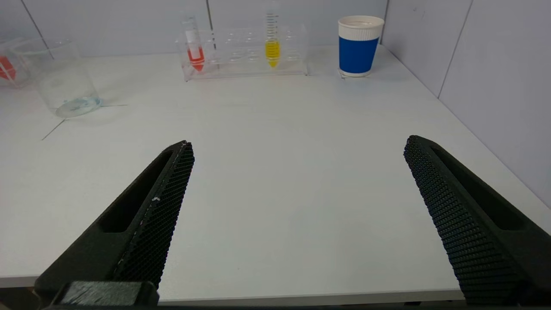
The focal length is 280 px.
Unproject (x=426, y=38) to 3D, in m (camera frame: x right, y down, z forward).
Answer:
(0.251, -0.203, 0.469)

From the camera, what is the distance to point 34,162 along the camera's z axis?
0.357 meters

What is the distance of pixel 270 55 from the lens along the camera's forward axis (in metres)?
0.519

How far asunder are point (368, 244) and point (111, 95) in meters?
0.495

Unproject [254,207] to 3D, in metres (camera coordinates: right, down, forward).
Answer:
(-0.024, 0.049, 0.285)

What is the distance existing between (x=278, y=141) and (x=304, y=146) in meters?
0.035

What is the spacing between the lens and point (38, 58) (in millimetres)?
382

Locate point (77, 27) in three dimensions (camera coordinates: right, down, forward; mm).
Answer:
(-457, -300, 636)

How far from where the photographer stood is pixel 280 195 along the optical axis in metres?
0.297

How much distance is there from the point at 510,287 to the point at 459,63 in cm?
41.1

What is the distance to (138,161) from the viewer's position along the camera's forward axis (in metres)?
0.351

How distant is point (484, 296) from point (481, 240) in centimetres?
1.4

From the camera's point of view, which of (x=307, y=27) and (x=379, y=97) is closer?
(x=379, y=97)

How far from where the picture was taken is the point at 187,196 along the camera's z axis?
300mm

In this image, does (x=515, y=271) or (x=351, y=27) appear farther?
(x=351, y=27)

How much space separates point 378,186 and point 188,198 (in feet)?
0.670

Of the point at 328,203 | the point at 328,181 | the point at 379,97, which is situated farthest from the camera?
the point at 379,97

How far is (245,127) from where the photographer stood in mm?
402

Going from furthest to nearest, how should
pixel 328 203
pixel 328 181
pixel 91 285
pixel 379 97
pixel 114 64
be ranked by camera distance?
pixel 114 64, pixel 379 97, pixel 328 181, pixel 328 203, pixel 91 285

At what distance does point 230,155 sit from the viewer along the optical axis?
0.353 m

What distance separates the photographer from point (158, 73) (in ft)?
1.884

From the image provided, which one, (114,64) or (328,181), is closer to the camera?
(328,181)

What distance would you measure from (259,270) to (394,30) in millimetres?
582
